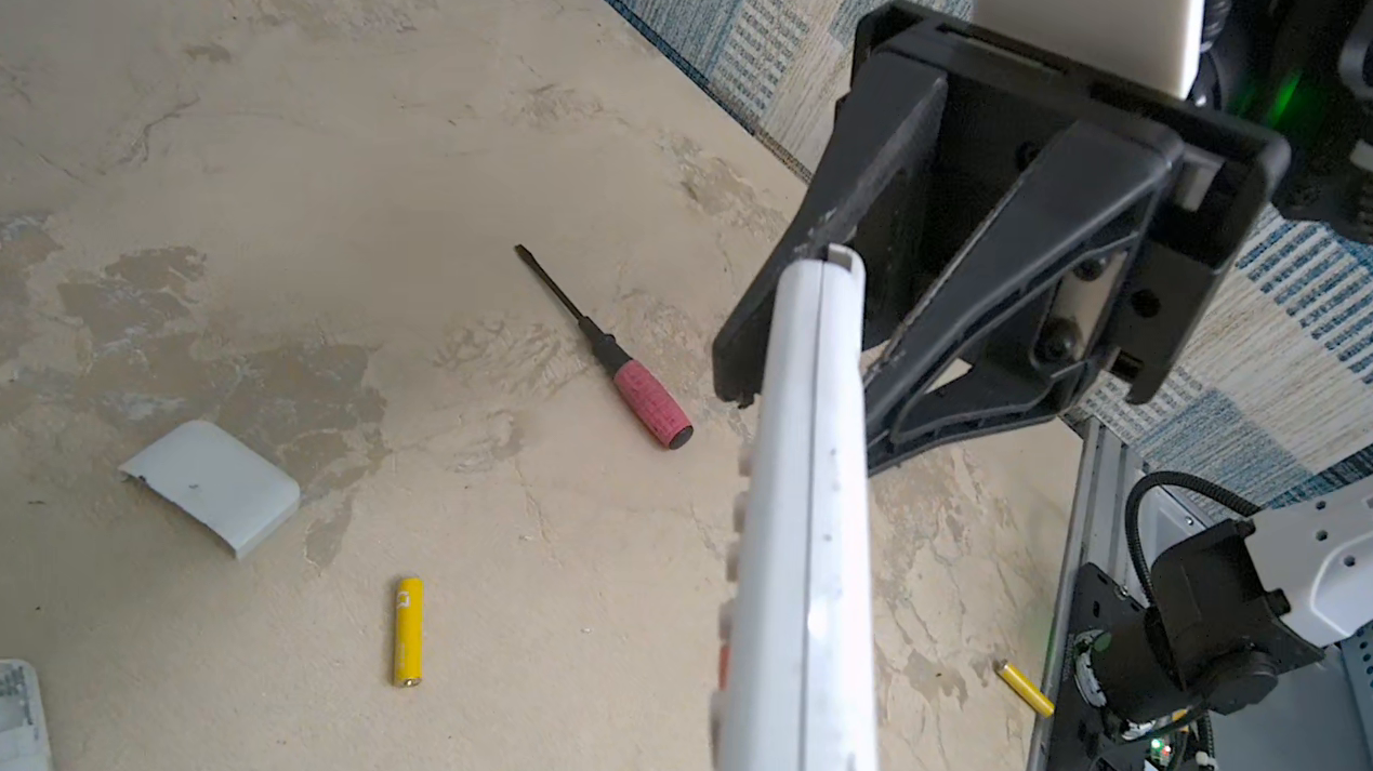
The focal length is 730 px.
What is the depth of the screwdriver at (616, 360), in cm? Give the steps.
Actual size ≈ 16.4 cm
Edge pixels: (522, 246), (683, 442)
Size in the image = √((683 - 522)² + (442 - 246)²) = 254 px
Depth = focal length × actual size / size in the image = 730 × 16.4 / 254 = 47.1 cm
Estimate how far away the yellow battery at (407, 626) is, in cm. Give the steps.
Actual size ≈ 4.3 cm
Edge pixels: (406, 686), (409, 578)
Size in the image = √((409 - 406)² + (686 - 578)²) = 108 px
Depth = focal length × actual size / size in the image = 730 × 4.3 / 108 = 29.1 cm
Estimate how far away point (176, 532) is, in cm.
29.1
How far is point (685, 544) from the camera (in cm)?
41.2
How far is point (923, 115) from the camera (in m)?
0.16
